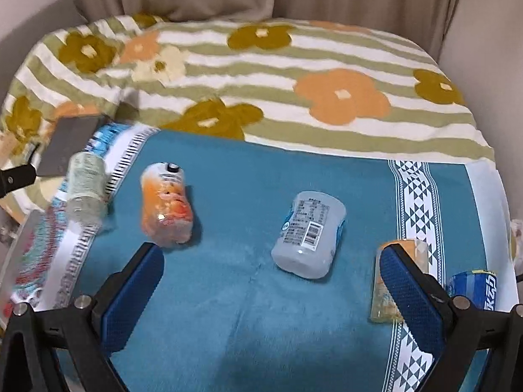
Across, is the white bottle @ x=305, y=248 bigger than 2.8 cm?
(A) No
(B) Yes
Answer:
B
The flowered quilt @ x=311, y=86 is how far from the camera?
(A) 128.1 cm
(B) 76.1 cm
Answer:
B
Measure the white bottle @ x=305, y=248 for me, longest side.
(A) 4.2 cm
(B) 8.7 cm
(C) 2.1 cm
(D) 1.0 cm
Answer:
B
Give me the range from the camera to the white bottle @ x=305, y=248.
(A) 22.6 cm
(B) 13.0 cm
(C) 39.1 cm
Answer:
A
